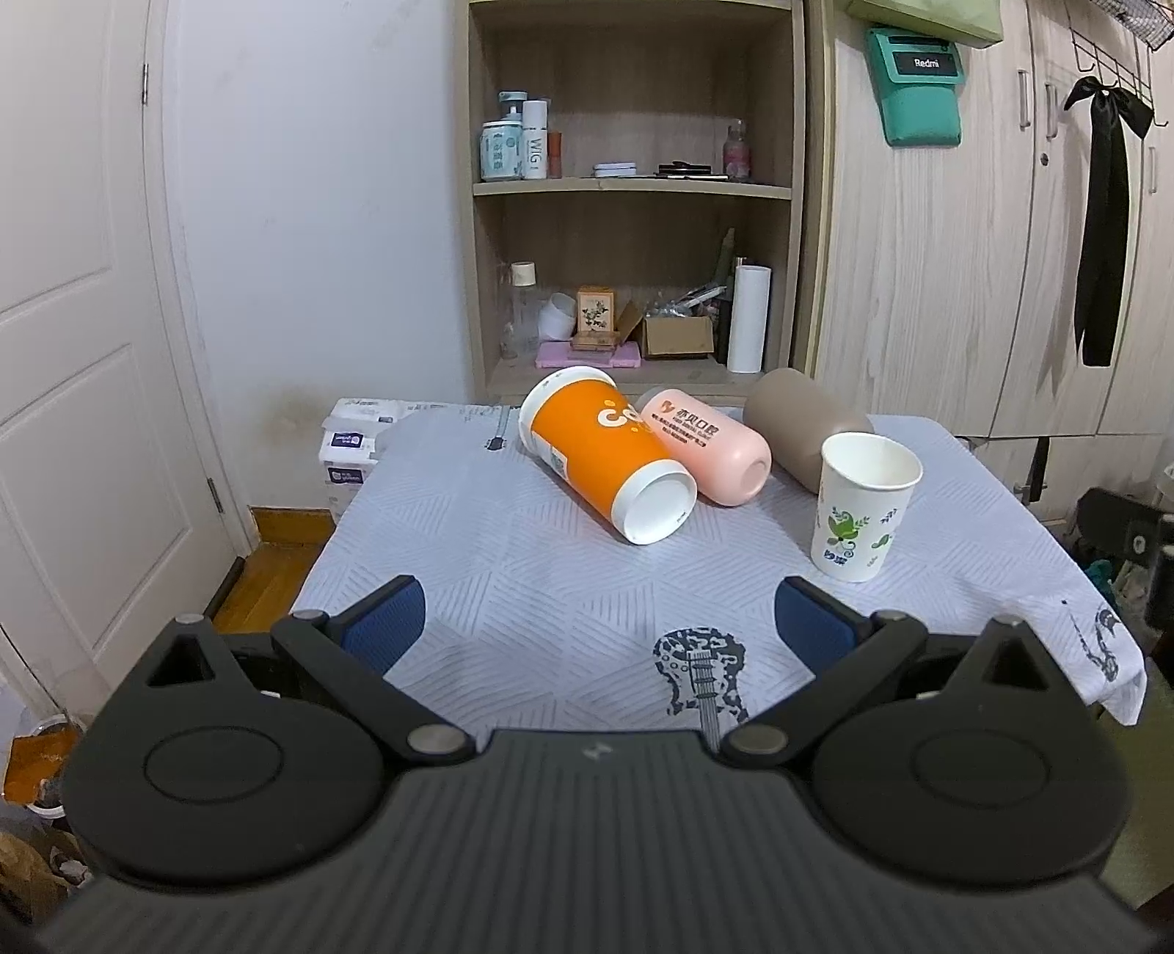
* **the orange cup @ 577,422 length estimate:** 153 mm.
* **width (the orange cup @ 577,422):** 67 mm.
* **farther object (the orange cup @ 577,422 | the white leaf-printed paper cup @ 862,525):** The orange cup.
